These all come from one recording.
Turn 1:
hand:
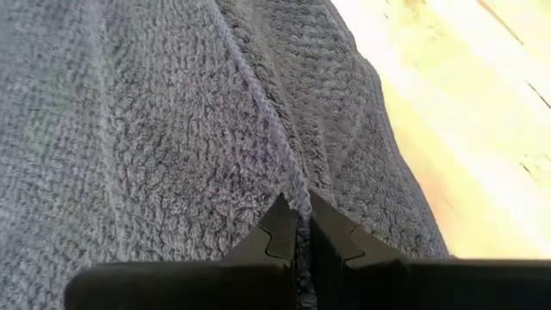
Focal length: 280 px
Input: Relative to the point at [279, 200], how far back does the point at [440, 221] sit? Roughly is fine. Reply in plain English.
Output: Estimated 5 centimetres.
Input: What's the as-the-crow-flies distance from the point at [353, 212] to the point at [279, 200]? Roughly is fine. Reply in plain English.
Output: approx 4 centimetres
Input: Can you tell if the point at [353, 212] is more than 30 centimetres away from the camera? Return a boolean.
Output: False
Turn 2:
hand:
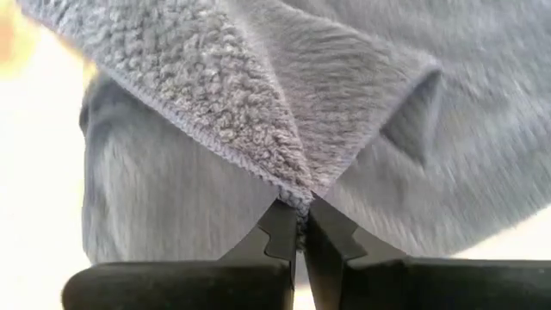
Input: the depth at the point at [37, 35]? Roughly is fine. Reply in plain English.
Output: I'd estimate 21 centimetres.
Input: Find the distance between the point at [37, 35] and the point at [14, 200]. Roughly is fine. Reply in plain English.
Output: That's roughly 12 centimetres.
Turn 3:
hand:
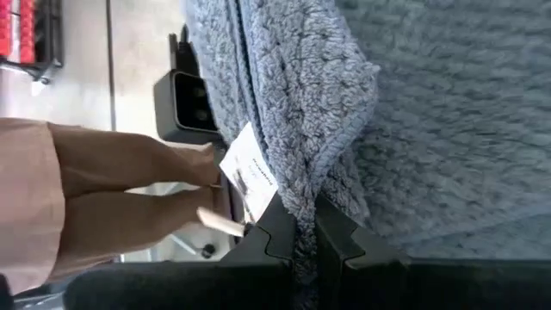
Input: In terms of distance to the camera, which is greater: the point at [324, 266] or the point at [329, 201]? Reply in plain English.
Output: That would be the point at [329, 201].
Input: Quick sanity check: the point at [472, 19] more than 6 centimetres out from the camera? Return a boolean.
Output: True
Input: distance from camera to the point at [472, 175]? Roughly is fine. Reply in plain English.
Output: Roughly 12 centimetres from the viewpoint.
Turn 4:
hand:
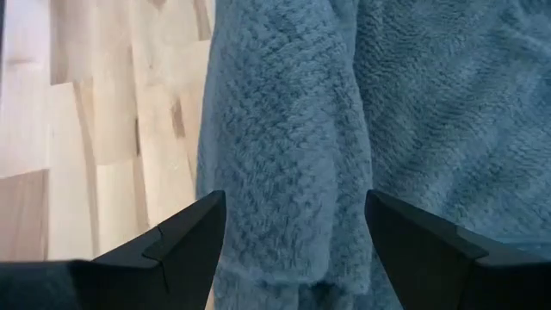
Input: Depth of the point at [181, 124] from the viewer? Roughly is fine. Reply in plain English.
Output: Close to 27 centimetres.
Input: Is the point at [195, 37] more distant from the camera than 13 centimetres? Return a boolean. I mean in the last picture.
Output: True
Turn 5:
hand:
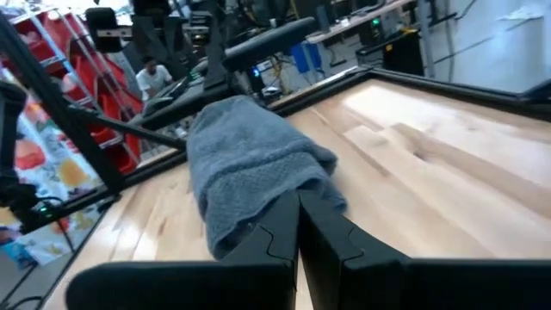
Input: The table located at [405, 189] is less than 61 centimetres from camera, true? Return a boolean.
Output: True
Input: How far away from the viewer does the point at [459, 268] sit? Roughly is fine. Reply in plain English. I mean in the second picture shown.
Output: The camera is 3 centimetres from the point at [459, 268].
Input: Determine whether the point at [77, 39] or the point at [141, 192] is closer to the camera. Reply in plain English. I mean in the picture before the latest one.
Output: The point at [141, 192], it seems.
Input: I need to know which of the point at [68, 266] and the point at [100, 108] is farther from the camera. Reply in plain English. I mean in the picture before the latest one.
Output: The point at [100, 108], by depth.
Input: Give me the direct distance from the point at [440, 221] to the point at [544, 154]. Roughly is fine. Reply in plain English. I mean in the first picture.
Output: roughly 6 centimetres
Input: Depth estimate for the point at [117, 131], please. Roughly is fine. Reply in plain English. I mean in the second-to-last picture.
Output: Estimated at 27 centimetres.
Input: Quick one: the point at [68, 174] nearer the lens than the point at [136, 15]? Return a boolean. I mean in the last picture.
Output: False
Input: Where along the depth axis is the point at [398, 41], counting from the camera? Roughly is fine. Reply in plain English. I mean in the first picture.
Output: Somewhere near 16 centimetres.
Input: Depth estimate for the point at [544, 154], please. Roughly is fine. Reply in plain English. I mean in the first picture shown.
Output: I'd say 14 centimetres.
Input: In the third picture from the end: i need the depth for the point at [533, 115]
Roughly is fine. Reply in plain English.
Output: Its depth is about 11 centimetres.
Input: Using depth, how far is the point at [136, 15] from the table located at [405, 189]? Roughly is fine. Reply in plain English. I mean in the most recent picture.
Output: The distance is about 45 centimetres.
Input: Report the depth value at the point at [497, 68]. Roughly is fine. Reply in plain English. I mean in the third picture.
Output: 12 centimetres.
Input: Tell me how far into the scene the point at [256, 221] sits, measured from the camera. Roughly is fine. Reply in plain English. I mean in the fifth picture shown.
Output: Approximately 29 centimetres.
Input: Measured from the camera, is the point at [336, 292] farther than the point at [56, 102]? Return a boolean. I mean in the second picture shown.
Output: False
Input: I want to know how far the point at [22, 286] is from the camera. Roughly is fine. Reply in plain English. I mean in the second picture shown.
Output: It's about 17 centimetres away.
